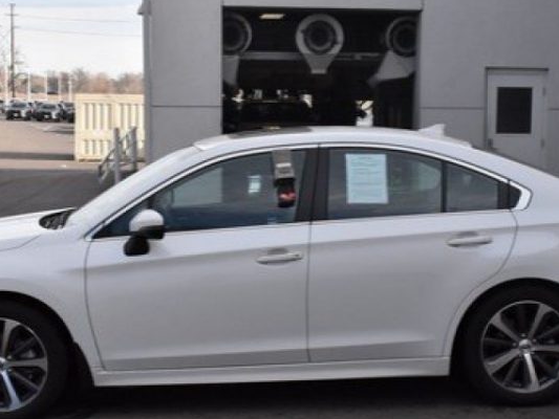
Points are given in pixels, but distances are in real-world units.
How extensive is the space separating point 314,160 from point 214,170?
0.56 metres

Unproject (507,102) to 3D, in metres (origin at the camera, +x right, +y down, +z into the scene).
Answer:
(3.33, -1.57, 16.62)

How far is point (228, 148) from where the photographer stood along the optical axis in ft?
20.7

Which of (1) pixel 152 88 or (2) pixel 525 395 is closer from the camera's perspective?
(2) pixel 525 395

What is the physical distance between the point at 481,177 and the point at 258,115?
1118 cm

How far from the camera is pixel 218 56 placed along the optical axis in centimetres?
1607

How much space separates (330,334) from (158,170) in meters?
1.34

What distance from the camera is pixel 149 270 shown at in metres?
6.02

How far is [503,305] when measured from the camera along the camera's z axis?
6212mm

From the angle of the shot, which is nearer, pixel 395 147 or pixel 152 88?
pixel 395 147

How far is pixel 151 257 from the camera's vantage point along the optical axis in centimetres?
603

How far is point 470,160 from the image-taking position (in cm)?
639

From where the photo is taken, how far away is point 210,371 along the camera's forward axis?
610 centimetres

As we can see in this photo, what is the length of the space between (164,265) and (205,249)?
24 cm

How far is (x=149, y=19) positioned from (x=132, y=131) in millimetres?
9295

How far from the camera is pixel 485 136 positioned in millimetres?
16509

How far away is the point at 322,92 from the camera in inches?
702

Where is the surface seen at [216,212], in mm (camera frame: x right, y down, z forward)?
(-346, 15, 6189)

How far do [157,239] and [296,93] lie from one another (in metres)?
12.0

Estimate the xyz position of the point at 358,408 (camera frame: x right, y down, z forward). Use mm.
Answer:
(450, 1135, 6377)

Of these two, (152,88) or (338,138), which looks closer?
(338,138)
